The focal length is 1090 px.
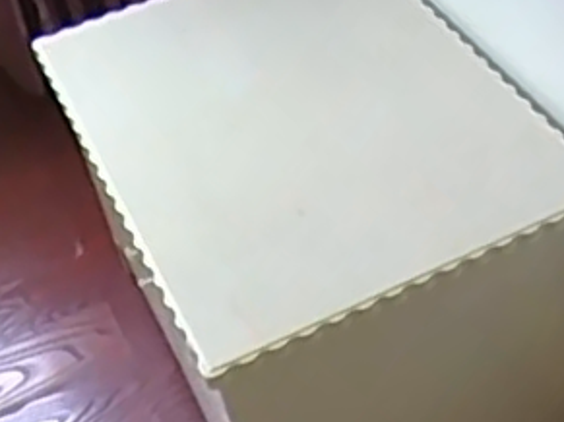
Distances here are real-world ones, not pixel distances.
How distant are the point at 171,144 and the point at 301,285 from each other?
0.30m

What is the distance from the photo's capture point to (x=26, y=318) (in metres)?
2.12

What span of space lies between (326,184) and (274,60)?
22.6 centimetres

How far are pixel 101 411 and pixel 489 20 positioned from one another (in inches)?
37.72

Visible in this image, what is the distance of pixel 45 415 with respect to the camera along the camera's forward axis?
6.397 ft

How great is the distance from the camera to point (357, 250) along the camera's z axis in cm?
162.5

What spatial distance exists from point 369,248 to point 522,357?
282mm

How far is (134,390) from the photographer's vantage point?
1967mm

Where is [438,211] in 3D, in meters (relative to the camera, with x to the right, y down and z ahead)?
(0.233, 0.001, 1.609)

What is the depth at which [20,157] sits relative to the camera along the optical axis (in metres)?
2.45

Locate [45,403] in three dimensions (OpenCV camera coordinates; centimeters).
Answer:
(-42.0, 34.4, 196.4)

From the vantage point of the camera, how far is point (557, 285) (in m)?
1.53

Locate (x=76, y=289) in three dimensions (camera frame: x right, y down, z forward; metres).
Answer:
(-0.396, 0.152, 2.134)

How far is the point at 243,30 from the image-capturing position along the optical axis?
178.1cm

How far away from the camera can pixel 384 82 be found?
5.552 feet

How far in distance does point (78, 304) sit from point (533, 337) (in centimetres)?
91.7

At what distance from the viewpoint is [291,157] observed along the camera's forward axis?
5.485ft
